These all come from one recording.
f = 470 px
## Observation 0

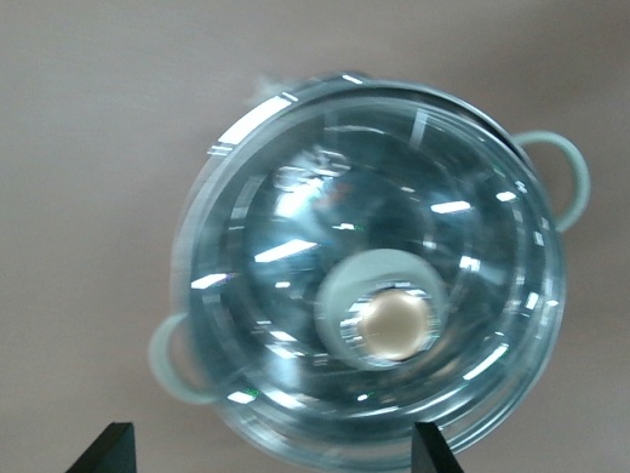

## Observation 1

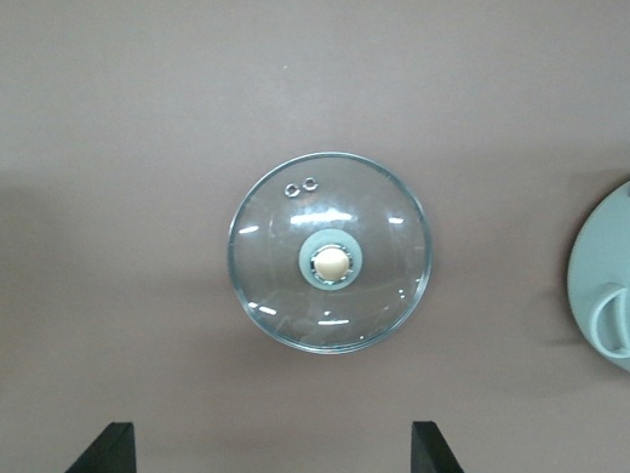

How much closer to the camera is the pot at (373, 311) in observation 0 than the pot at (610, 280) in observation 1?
21.5 cm.
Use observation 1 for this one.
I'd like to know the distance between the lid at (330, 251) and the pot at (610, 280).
28.7 cm.
